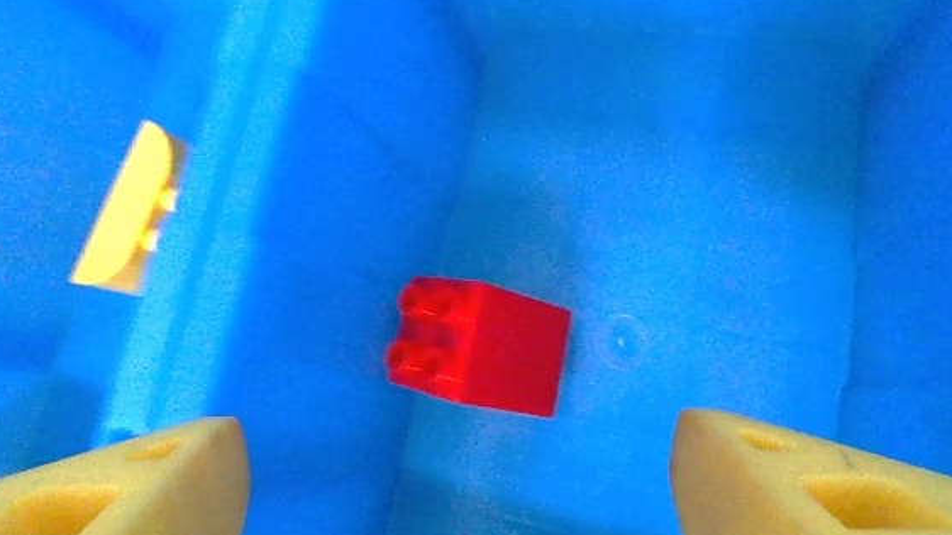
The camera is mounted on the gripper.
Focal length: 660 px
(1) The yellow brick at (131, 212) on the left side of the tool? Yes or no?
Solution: yes
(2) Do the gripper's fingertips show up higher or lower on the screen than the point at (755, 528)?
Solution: In the picture, the gripper's fingertips appear higher than the point at (755, 528).
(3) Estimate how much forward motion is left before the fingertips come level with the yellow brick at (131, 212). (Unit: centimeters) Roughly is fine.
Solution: About 14 cm, forward only.
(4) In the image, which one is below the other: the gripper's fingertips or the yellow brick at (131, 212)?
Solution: In the image, the gripper's fingertips are below the yellow brick at (131, 212).
